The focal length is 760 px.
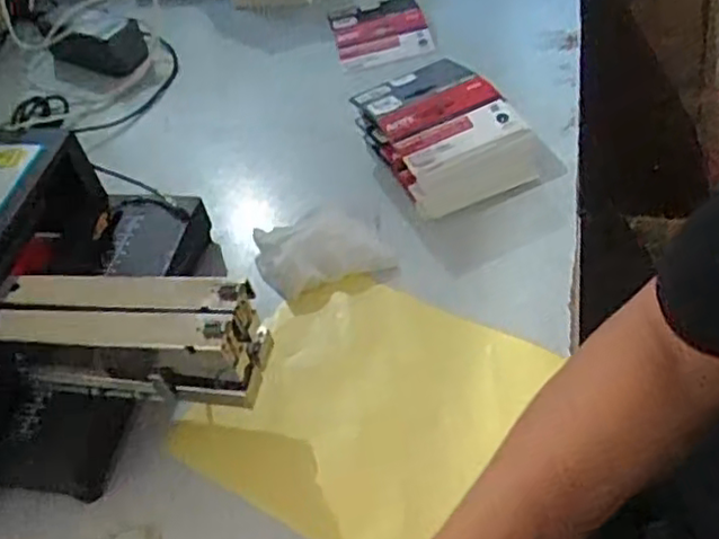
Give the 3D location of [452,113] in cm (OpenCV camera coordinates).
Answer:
(7.6, -12.8, 62.2)

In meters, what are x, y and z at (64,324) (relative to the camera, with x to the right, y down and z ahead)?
(-0.188, 0.035, 0.479)

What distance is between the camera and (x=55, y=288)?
0.506 m

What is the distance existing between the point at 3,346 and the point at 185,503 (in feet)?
0.521

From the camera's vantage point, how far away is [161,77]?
83.3cm

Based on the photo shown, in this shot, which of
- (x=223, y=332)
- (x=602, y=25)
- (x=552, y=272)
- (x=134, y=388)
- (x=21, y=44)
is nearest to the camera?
(x=223, y=332)

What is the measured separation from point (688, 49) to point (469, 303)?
2.080 feet

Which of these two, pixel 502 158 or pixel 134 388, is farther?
pixel 502 158

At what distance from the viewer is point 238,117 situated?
0.768 meters

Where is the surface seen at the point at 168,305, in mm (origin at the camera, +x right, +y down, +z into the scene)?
(-120, 22, 473)

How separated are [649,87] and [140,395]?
0.808m

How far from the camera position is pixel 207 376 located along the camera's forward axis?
0.470 m

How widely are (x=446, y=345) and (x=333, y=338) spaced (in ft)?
0.280

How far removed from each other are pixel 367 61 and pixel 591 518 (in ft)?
1.861

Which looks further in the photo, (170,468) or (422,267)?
(422,267)

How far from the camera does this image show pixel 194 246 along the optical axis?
608 mm

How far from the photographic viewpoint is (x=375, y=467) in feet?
1.645

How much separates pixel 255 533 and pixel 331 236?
0.796ft

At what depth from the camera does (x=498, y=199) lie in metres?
0.641

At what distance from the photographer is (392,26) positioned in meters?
0.826

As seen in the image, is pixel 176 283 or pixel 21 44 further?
pixel 21 44

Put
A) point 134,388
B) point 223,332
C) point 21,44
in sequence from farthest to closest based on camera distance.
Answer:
point 21,44
point 134,388
point 223,332

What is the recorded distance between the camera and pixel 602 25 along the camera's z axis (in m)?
0.971
